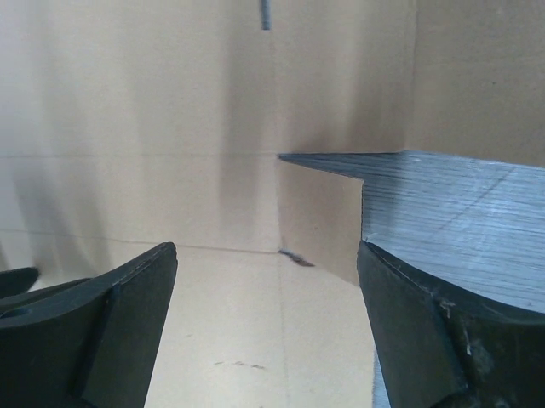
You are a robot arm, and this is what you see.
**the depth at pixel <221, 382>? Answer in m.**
~0.261 m.

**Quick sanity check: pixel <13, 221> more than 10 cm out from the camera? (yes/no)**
Yes.

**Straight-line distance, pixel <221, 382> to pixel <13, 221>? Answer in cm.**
~21.2 cm.

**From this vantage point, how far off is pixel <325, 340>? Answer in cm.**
~21.6 cm.

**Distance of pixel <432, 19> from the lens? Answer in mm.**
~139 mm.

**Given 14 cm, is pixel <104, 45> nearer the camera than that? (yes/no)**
No.

